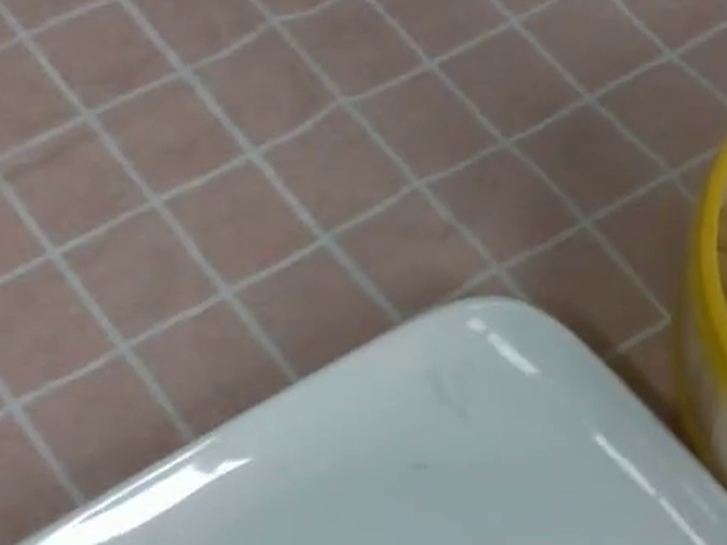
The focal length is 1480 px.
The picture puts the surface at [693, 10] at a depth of 597 mm.
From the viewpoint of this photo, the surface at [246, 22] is 605 mm away.
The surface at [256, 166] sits 562 mm from the camera.
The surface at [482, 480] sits 470 mm from the camera.
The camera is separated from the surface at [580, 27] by 595 mm.
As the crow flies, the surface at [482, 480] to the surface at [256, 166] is 159 mm.
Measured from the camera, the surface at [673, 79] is 575 mm away.
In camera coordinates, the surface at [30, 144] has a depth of 573 mm.
